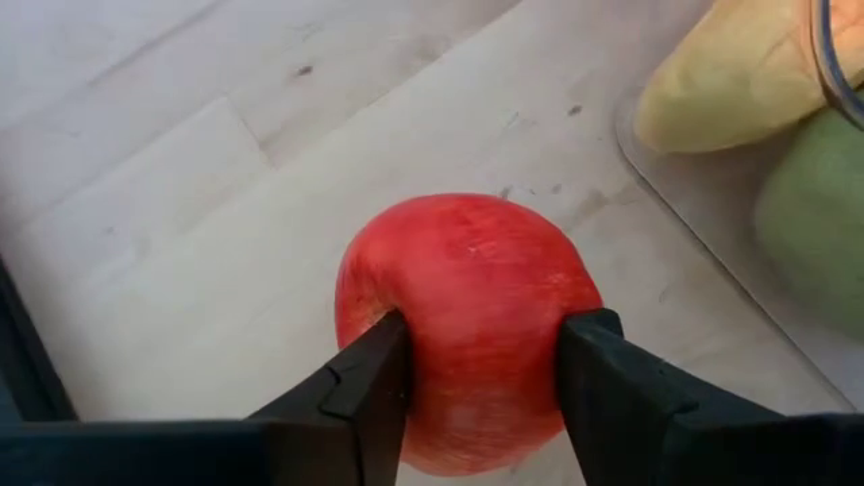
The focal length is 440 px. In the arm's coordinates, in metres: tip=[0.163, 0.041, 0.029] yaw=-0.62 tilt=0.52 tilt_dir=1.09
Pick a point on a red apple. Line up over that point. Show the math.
Red apple: pixel (465, 304)
Spot straight below the gripper: (476, 323)
Gap right in the image ≈ -0.002 m
Gap up in the image ≈ 0.005 m
Image right, in the arm's axes = (cos(yaw), sin(yaw)) = (cos(-0.62), sin(-0.62)) = (0.814, -0.581)
Image up, in the arm's axes = (-sin(yaw), cos(yaw)) = (0.581, 0.814)
Move = gap right × image right + gap up × image up = -0.002 × (0.814, -0.581) + 0.005 × (0.581, 0.814) = (0.001, 0.005) m
Goal = tip + move = (0.163, 0.041) + (0.001, 0.005) = (0.164, 0.046) m
Length of the move = √(0.001² + 0.005²) = 0.005 m
Lined up to begin with (within 0.02 m)? 0.005 < 0.02, so yes
